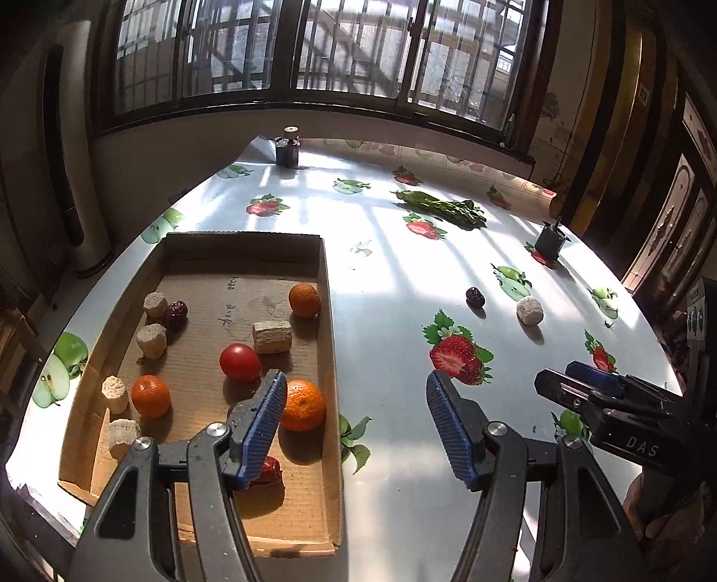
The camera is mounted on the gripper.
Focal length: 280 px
Need depth of the point at (330, 483) from the camera. No need to be exact.

Its depth is about 15 centimetres.

Straight-line distance, the cardboard tray at pixel (324, 314) to the point at (151, 277)? No need to be exact.

Looks like 21 centimetres.

How far into the scene is the cardboard tray at pixel (324, 314), counting from the camera? No need to be exact.

24 centimetres.

How far into the scene is the point at (403, 429), counting from the camera? No need to be exact.

Close to 20 centimetres.

what is distance of the point at (568, 322) to the camera
No need to be exact.

I'd say 33 centimetres.

